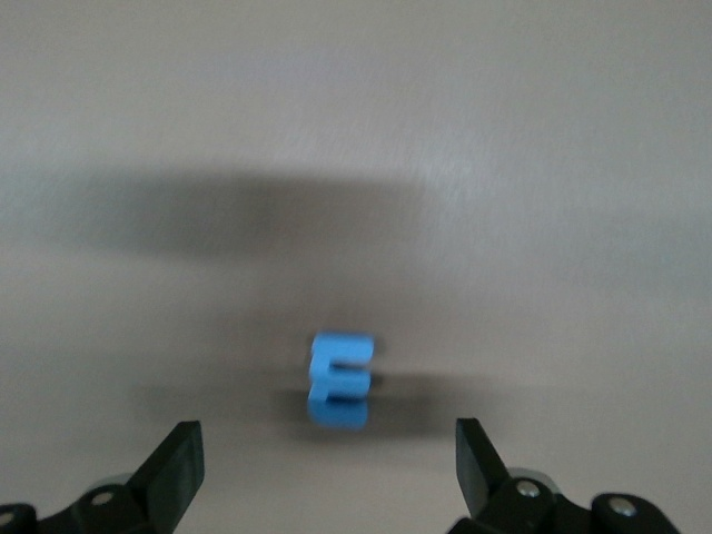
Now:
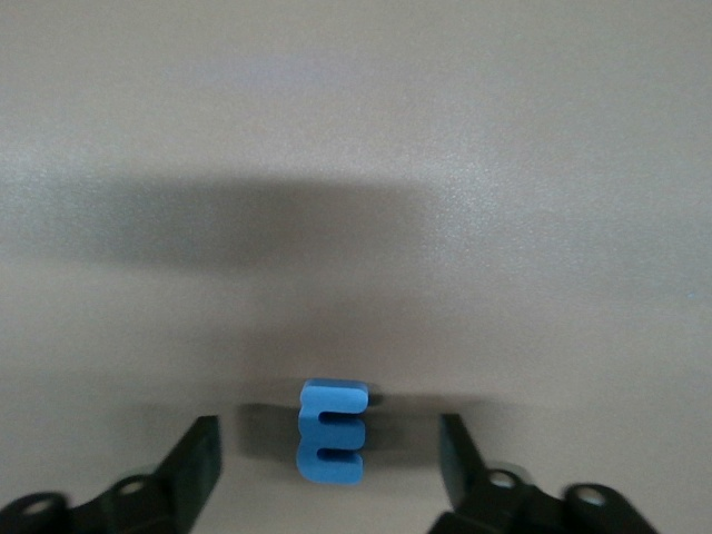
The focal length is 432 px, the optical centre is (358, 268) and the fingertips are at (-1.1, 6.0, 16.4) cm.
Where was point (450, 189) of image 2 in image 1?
[451, 185]
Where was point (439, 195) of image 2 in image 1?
[441, 190]
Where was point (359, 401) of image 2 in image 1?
[366, 353]
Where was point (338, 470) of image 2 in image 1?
[345, 415]
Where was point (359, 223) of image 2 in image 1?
[362, 216]
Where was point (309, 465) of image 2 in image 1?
[319, 410]
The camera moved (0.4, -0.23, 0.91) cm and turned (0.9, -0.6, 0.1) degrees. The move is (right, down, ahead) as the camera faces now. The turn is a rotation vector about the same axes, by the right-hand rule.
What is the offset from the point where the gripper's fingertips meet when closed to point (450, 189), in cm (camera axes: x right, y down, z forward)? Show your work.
Same point in image 1: (451, 185)
Lens distortion: small
Without the rotation = (451, 185) rotated by (-0.9, 0.6, -0.1) degrees = (455, 192)
Disparity in x = 455 - 450 = 5 px, too small to triangulate
Estimated depth ≈ 14.7 cm
Right of the camera = (x - centre x) × depth / focal length = (450 - 358) × 14.7 / 432 = 3.1 cm
Down from the camera = (y - centre y) × depth / focal length = (189 - 268) × 14.7 / 432 = -2.7 cm
Offset = (right, down, depth) - fingertips = (3.1, -2.7, 14.7) - (-1.1, 6.0, 16.4) = (4.2, -8.7, -1.7) cm
Between the fingers? no
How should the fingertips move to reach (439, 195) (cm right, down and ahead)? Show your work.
Same point in image 1: (441, 190)
Lens distortion: small
Without the rotation = (441, 190) rotated by (-0.9, 0.6, -0.1) degrees = (445, 197)
Disparity in x = 445 - 439 = 6 px, too small to triangulate
Estimated depth ≈ 14.7 cm
Right of the camera = (x - centre x) × depth / focal length = (439 - 358) × 14.7 / 432 = 2.8 cm
Down from the camera = (y - centre y) × depth / focal length = (195 - 268) × 14.7 / 432 = -2.5 cm
Offset = (right, down, depth) - fingertips = (2.8, -2.5, 14.7) - (-1.1, 6.0, 16.4) = (3.9, -8.5, -1.7) cm
Between the fingers? no
